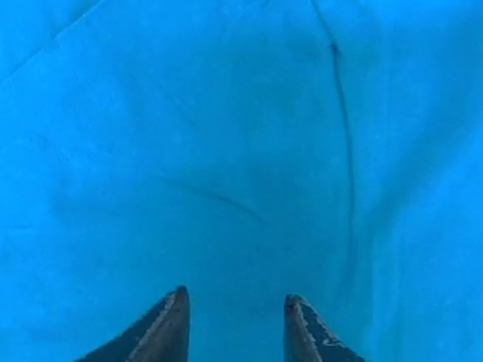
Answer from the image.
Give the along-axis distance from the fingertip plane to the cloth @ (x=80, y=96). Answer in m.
0.059 meters

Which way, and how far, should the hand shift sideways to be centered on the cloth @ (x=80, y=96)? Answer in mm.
47 millimeters to the left

